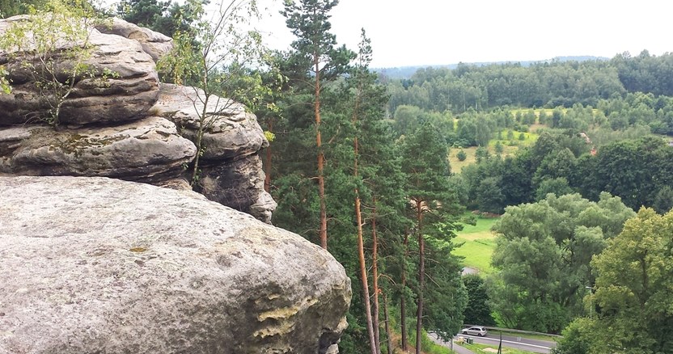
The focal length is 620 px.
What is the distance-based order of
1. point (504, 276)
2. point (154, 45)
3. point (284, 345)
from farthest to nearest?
point (504, 276) → point (154, 45) → point (284, 345)

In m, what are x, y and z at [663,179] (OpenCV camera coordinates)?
(41.72, 0.24, 77.00)

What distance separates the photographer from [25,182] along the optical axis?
1027cm

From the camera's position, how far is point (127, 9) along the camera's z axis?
1481 centimetres

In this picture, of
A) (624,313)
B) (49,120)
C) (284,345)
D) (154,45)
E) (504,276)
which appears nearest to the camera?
(284,345)

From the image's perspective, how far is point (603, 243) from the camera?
47.1m

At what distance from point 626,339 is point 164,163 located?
82.1 ft

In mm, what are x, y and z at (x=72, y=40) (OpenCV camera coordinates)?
(-5286, -2721, 13070)

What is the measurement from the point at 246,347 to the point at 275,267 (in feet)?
3.50

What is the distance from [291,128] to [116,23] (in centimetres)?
602

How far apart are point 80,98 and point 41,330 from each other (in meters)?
7.64

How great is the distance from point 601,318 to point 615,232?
22.3 meters

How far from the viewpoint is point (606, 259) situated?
101 feet

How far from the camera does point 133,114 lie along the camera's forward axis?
13.4 metres

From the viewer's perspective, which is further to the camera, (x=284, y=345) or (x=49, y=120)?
(x=49, y=120)

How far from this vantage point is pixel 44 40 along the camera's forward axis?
12.6 metres

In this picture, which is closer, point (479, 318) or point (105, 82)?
point (105, 82)

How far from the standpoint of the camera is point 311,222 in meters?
20.8

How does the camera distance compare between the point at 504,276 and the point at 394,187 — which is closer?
the point at 394,187

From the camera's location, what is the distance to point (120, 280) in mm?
7036

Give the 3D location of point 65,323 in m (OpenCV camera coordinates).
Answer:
(-2.75, 1.50, 6.46)

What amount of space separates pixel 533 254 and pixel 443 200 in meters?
23.1

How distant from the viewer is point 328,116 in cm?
1899
